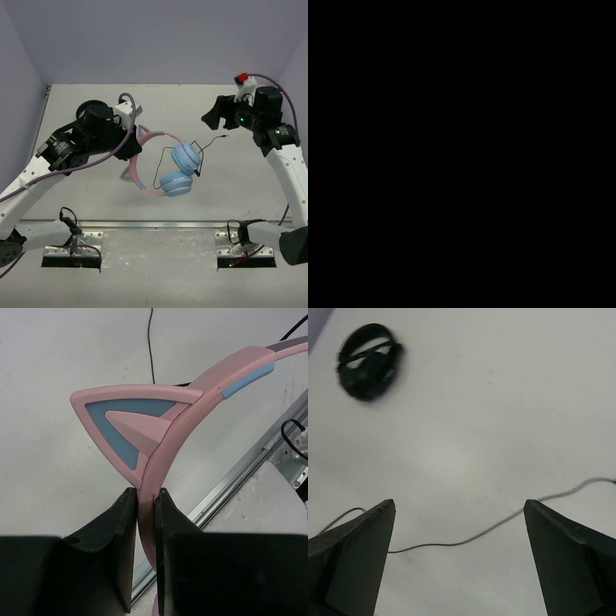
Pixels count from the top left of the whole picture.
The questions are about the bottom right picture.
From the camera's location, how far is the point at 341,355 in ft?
2.037

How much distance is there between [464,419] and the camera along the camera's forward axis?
50.4 centimetres

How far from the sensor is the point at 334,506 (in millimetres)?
551

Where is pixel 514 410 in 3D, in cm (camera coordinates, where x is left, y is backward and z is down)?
(-9.8, -47.4, -9.7)

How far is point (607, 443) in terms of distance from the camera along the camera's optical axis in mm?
407

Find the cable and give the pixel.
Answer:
(510, 518)

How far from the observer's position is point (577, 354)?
1.518 feet

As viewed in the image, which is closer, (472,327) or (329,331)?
(472,327)

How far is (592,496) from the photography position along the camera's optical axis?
0.394 metres

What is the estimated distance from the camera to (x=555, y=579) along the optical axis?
4.00 inches

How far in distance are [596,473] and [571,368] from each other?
0.200 meters

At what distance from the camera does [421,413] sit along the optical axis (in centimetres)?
54.1

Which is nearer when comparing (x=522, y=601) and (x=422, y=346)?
(x=522, y=601)

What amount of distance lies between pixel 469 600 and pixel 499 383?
398mm

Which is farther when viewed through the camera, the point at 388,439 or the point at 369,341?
the point at 369,341

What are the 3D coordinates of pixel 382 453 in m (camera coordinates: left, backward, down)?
(0.172, -0.546, -0.019)

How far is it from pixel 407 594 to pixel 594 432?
1.406ft

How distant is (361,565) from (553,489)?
36.9 cm
